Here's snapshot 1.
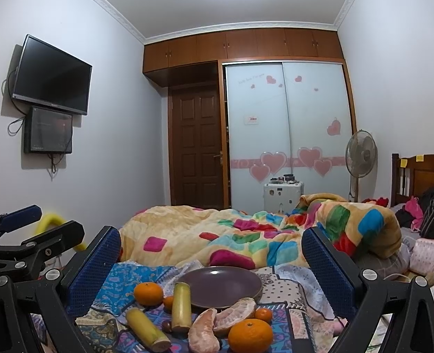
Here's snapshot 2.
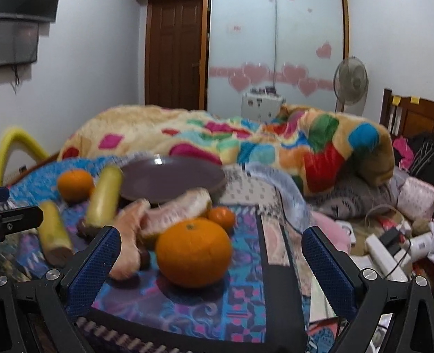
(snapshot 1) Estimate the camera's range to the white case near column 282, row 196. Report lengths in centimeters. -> Around 188.9 centimeters
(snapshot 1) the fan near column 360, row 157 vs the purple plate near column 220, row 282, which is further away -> The fan
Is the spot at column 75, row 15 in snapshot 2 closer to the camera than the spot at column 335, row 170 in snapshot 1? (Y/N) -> Y
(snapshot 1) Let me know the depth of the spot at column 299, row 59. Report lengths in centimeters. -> Around 208.6 centimeters
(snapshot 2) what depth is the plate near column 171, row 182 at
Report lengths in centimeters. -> Around 35.9 centimeters
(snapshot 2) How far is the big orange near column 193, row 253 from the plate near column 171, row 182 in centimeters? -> Around 21.8 centimeters
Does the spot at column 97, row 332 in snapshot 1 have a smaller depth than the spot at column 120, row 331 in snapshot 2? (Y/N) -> N
